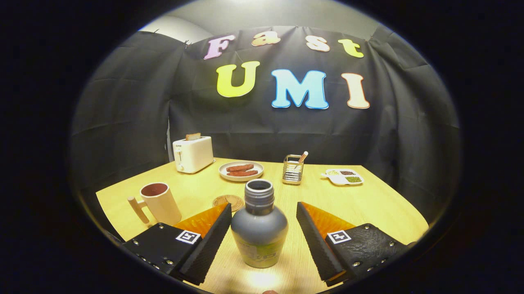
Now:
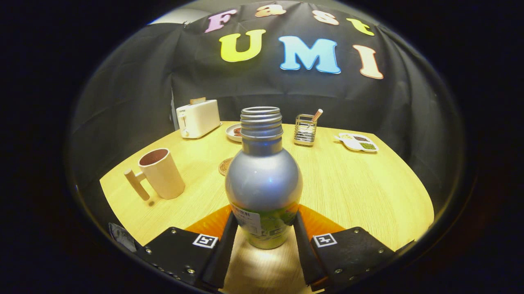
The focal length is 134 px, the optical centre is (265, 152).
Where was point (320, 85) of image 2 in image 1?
[309, 122]
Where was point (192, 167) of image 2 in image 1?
[187, 201]
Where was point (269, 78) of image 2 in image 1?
[261, 116]
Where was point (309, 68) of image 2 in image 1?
[298, 105]
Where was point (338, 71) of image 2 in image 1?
[326, 106]
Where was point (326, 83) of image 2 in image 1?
[314, 120]
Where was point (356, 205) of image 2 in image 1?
hidden
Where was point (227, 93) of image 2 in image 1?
[221, 129]
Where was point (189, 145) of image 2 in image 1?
[184, 179]
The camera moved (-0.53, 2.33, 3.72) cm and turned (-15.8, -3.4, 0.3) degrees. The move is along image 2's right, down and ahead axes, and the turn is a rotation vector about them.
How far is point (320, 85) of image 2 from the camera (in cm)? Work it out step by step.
Same point in image 1: (309, 122)
Lens distortion: too large to triangulate
Depth by eye ≈ 52.8 cm
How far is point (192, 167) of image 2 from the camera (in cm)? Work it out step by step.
Same point in image 1: (187, 201)
Lens distortion: too large to triangulate
Depth by eye ≈ 31.6 cm
